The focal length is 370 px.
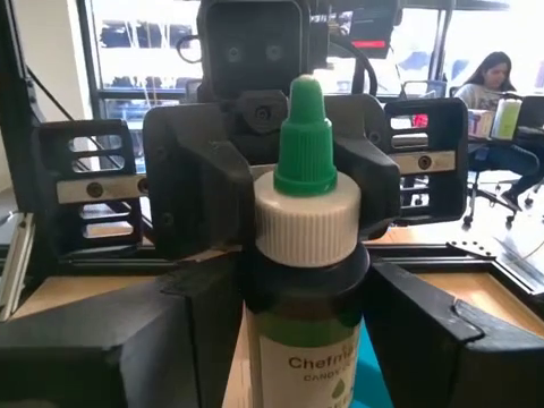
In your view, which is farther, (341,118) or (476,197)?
(476,197)

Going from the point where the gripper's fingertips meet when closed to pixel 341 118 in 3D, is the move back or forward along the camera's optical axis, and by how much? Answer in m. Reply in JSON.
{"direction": "forward", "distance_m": 0.034}

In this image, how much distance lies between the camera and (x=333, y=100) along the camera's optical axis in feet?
0.494

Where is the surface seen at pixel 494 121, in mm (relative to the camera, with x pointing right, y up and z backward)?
(1299, 479, -2139)

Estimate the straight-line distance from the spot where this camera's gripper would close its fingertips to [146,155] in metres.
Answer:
0.078

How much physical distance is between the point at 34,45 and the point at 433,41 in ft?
10.950

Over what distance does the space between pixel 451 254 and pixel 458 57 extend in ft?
10.642

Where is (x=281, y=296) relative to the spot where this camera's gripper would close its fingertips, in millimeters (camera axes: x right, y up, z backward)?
(-8, -3, 22)

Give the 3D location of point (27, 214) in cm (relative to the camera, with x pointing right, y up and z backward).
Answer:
(-35.7, -1.6, -53.5)

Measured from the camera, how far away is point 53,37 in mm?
2898

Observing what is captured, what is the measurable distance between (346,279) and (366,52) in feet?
3.276

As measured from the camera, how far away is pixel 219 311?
0.078 meters

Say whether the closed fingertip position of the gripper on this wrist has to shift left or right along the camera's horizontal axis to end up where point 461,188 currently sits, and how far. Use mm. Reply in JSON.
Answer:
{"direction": "right", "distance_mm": 80}

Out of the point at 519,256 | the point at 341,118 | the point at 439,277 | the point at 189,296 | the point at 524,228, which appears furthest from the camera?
the point at 524,228

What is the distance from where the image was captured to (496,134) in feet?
6.973

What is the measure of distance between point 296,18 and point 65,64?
135.28 inches

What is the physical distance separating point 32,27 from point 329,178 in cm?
361.6

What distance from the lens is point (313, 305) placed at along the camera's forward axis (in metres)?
0.087

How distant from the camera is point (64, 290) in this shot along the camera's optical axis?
54.3cm

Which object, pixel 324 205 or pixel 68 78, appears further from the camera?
pixel 68 78

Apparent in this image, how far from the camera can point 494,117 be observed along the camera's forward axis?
2141 mm

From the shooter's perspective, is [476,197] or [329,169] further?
[476,197]

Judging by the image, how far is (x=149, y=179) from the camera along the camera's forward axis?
14.4 centimetres

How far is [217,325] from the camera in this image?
76mm

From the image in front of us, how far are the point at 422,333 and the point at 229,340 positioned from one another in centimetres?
4.2

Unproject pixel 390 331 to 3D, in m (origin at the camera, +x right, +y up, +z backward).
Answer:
(0.027, -0.029, -0.084)

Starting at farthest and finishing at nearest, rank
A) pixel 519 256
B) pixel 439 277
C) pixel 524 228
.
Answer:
pixel 524 228
pixel 519 256
pixel 439 277
